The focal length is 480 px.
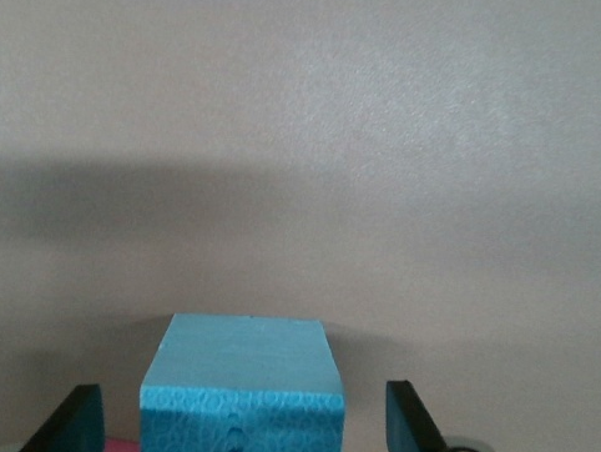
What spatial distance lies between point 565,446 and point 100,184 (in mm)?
221

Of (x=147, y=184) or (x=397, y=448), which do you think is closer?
(x=397, y=448)

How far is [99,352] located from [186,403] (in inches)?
2.94

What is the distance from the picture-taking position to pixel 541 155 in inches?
7.54

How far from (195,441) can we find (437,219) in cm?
11.9

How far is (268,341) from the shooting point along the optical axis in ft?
0.567

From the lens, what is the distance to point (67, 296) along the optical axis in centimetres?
18.6

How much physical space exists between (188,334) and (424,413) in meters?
0.086

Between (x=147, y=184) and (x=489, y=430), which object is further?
(x=489, y=430)

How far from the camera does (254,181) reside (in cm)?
18.5

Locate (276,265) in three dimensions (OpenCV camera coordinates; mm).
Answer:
(-10, 15, 191)

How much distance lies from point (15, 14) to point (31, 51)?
0.014 meters

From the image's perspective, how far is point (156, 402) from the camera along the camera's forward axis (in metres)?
0.133

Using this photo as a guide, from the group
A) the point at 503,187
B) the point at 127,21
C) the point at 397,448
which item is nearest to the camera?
the point at 397,448

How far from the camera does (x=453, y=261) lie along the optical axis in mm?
196

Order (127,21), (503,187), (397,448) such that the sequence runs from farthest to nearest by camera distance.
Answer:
(503,187) → (127,21) → (397,448)

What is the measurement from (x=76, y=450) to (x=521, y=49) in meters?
0.200

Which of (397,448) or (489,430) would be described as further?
(489,430)

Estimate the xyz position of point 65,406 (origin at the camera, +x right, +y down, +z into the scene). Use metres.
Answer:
(-0.065, 0.049, 0.130)

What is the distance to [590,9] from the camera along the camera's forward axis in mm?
184

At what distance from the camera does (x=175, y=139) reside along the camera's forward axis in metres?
0.180

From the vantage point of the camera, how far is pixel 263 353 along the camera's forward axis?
0.162 metres

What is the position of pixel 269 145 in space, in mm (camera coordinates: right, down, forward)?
(-12, -31, 183)
